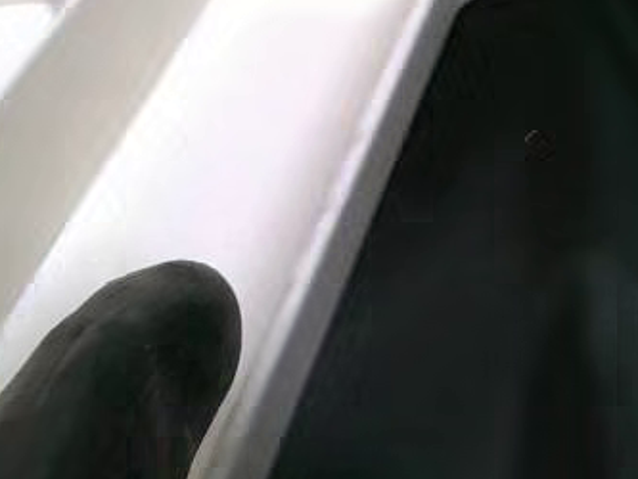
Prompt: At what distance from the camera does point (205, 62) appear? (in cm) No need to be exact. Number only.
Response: 18

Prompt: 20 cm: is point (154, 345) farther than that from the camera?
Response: no

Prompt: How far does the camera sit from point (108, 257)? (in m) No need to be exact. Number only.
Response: 0.16

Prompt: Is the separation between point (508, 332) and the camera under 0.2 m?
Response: yes

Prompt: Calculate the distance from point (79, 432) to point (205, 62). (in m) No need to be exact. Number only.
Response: 0.13

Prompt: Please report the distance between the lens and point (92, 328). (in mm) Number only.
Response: 78

